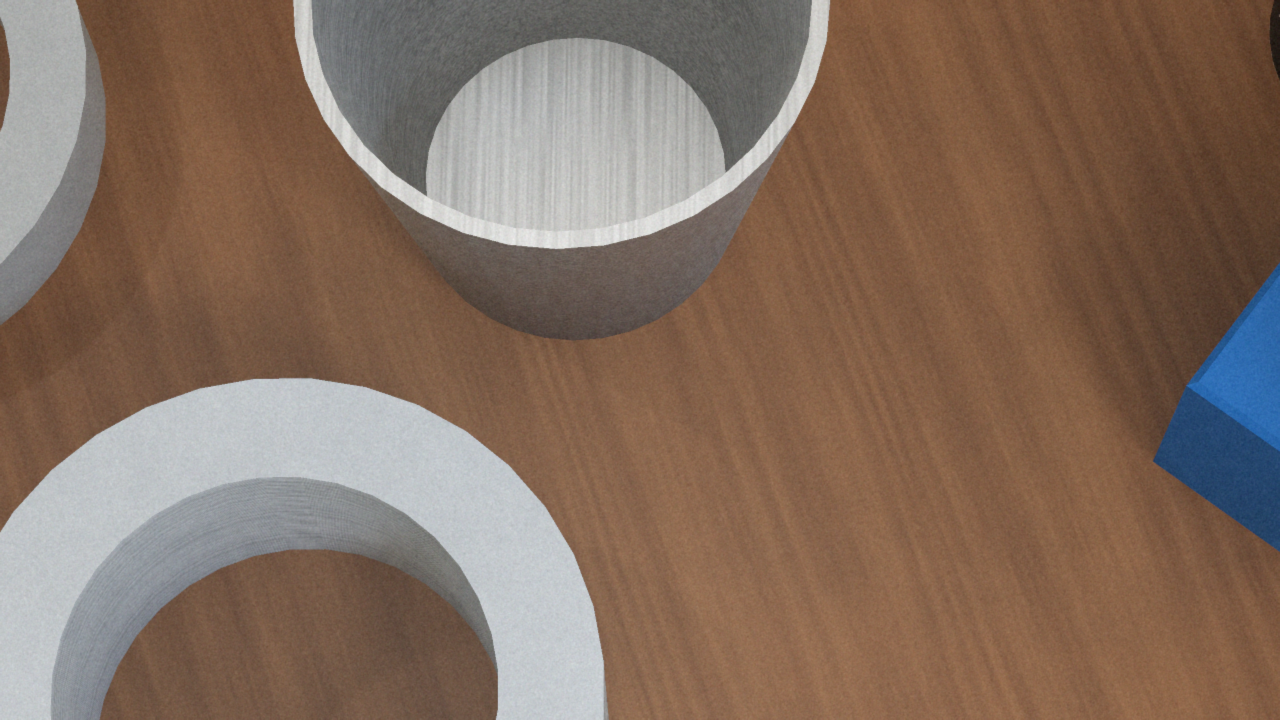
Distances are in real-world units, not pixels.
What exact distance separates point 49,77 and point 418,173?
2.79 inches

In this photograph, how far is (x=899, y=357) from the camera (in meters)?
0.671

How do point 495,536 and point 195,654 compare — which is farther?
point 195,654

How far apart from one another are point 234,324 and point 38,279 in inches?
1.49

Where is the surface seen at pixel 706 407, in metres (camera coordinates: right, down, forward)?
(0.012, 0.009, 0.669)

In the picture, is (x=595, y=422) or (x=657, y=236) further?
(x=595, y=422)

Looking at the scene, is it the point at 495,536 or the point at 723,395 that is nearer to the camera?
the point at 495,536

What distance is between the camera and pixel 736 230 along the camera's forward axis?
2.230 ft

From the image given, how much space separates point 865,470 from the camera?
66.5 centimetres

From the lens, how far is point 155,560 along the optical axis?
634 mm

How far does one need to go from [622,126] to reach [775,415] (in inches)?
2.51

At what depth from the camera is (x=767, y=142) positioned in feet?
1.937

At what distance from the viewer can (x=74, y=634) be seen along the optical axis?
61.6 centimetres

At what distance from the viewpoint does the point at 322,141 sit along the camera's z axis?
0.686 m

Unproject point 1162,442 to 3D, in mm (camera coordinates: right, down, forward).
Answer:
(95, 15, 651)

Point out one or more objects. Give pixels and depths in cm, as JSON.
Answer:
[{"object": "cup", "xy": [564, 139], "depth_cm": 68.1}]

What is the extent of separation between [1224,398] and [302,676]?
175mm

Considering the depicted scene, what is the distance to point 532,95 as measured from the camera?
684 millimetres
